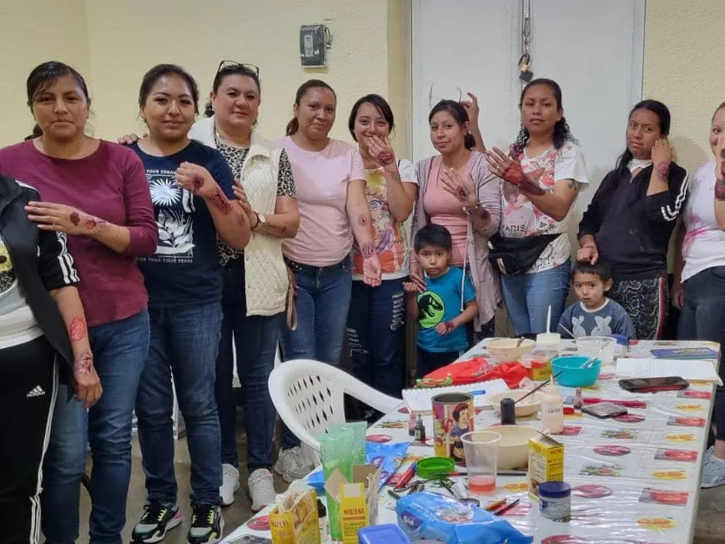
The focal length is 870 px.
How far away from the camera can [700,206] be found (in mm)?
3313

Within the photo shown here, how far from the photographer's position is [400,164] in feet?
12.0

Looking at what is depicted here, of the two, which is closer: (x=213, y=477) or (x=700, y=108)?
(x=213, y=477)

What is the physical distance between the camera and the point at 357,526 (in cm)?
132

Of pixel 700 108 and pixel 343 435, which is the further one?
pixel 700 108

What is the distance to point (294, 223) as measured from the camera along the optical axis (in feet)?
10.2

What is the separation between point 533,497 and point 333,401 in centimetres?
108

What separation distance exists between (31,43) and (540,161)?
262 cm

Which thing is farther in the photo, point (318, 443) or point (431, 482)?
point (318, 443)

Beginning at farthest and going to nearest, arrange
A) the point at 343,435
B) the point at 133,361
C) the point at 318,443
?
1. the point at 133,361
2. the point at 318,443
3. the point at 343,435

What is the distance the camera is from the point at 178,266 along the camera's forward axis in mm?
2730

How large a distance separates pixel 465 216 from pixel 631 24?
118 centimetres

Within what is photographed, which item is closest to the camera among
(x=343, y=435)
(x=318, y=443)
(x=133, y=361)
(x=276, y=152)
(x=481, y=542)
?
(x=481, y=542)

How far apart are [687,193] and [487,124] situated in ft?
3.58

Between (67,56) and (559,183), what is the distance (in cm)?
272

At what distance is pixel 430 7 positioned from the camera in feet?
13.8

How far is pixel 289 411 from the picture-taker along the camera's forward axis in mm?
2252

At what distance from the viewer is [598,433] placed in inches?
76.9

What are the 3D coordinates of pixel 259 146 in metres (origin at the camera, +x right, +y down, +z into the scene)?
(-0.35, -0.43, 3.09)

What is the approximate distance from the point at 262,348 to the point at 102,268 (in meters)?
0.86

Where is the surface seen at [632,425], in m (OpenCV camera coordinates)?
(0.64, 0.37, 2.00)

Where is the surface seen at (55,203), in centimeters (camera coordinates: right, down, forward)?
(-81, -18, 242)

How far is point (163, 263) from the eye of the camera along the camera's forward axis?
8.94ft
